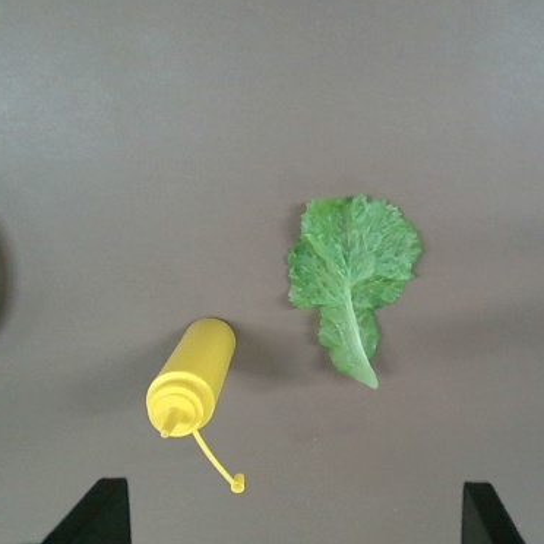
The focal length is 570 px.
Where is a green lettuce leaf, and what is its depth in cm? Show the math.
Position in the image: (353, 258)
Opposite edges: (324, 345), (372, 199)
Apparent size = sqrt((372 - 324)**2 + (345 - 199)**2) = 154 px
Actual size ~ 14.1 cm
Distance from the camera = focal length * actual size / apparent size = 570 * 14.1 / 154 = 52.2 cm
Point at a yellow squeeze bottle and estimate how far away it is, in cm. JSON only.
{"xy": [183, 392], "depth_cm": 38.3}
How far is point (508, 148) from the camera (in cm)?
50.2
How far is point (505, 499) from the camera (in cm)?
59.4
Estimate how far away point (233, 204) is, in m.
0.501
